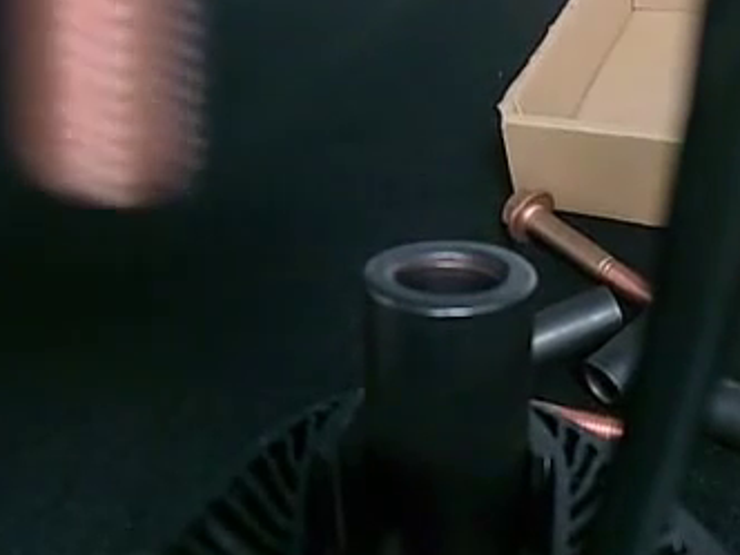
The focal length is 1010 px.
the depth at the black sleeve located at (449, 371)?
about 0.105 m

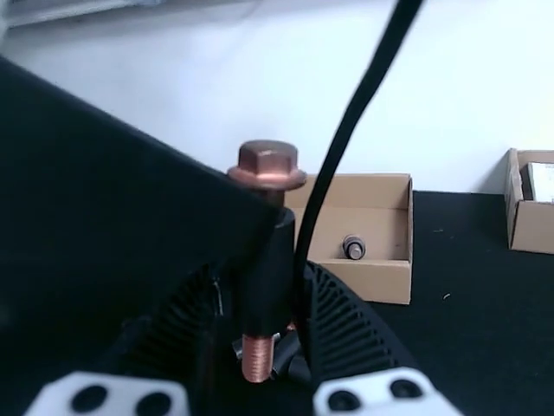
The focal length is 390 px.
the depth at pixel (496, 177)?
about 0.417 m

